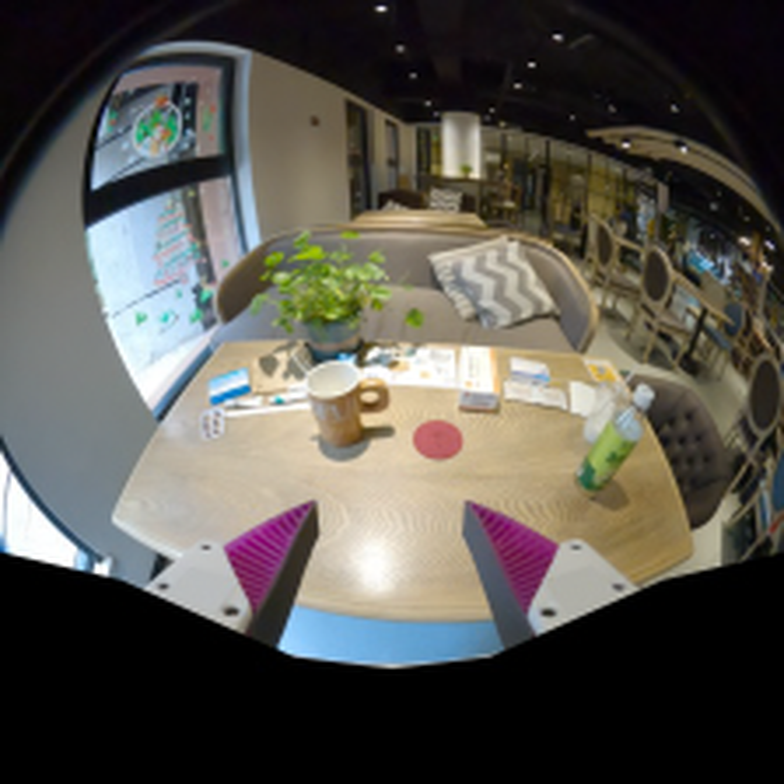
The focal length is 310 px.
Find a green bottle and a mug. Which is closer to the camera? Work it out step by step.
Green bottle: pixel (621, 435), depth ≈ 33.9 cm
Mug: pixel (337, 418), depth ≈ 47.5 cm
Depths: 33.9 < 47.5
Answer: green bottle
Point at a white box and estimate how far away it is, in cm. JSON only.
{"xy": [481, 390], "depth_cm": 56.4}
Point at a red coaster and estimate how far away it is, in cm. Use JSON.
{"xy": [435, 439], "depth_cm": 54.0}
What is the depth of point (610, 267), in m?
2.208
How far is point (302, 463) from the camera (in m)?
0.501
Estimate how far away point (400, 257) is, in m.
1.516
